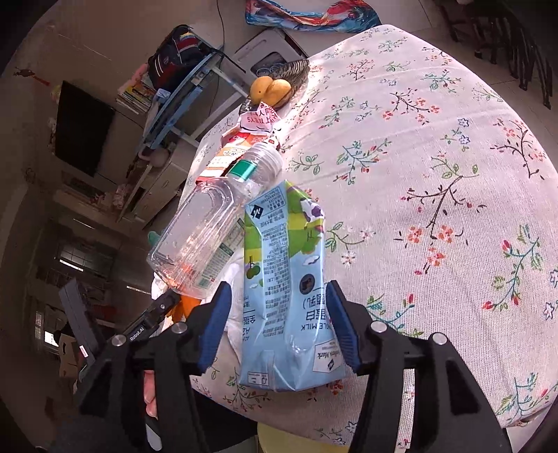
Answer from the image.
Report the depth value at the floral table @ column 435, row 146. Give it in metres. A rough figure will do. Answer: 0.11 metres.
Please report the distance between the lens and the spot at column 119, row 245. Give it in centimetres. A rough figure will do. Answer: 344 centimetres.
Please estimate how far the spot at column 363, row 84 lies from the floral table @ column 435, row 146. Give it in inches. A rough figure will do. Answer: 5 inches.
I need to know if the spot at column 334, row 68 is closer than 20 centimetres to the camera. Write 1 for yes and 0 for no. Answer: 0
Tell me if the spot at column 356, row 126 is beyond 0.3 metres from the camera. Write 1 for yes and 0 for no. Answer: 0
